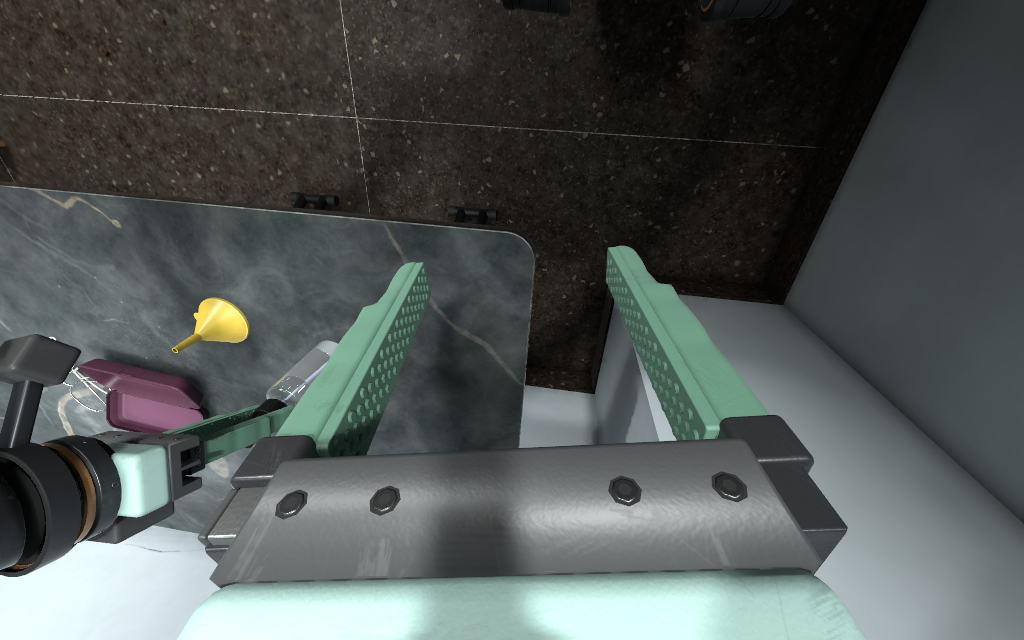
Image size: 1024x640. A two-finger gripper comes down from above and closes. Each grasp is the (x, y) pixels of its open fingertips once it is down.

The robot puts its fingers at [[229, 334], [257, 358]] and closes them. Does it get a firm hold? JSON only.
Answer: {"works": false, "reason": "finger_hits_object"}

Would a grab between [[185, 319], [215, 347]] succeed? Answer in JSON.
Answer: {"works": true}

